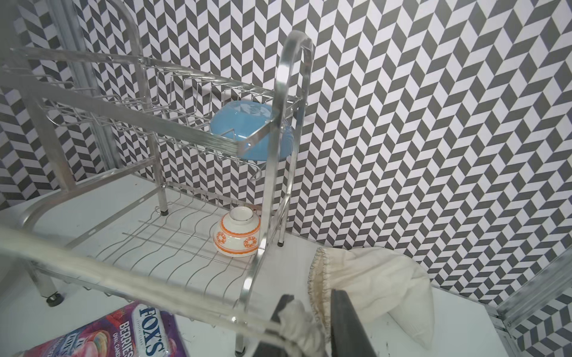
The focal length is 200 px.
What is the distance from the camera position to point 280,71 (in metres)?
0.192

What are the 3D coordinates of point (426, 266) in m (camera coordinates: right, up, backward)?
(0.335, -0.197, -0.519)

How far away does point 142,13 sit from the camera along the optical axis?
42.2 centimetres

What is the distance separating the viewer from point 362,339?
0.063 m

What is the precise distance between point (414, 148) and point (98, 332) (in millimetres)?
616

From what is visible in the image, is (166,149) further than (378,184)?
Yes

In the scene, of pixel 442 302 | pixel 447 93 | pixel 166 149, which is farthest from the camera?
pixel 166 149

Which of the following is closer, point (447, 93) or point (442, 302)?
point (447, 93)

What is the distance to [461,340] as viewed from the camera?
425 millimetres

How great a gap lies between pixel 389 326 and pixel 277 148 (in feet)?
1.387

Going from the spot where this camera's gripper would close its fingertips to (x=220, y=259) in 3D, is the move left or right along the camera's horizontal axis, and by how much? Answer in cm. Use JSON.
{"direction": "left", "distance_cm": 18.0}

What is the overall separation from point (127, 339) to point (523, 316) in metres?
0.789

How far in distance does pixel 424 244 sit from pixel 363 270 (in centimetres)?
20.1

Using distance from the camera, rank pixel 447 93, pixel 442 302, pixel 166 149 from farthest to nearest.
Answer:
1. pixel 166 149
2. pixel 442 302
3. pixel 447 93

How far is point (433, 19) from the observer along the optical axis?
31.7 cm

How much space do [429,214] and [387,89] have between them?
0.912ft

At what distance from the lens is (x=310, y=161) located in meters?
0.476

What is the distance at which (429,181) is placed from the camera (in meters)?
0.426

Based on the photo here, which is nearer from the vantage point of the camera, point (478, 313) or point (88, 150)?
point (478, 313)

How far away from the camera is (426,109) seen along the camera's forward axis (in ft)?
1.216

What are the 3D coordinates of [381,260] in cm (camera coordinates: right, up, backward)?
(18.5, -15.4, -43.6)

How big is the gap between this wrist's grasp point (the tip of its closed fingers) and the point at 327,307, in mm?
301

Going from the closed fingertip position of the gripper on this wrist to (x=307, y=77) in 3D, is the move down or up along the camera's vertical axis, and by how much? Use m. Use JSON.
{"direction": "up", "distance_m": 0.220}

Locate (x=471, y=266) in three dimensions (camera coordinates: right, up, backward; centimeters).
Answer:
(42.5, -18.5, -48.6)

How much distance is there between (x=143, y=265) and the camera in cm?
40.9

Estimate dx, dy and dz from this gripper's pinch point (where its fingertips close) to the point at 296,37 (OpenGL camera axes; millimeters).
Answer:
(-5, 193, -111)

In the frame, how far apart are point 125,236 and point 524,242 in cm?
88.4
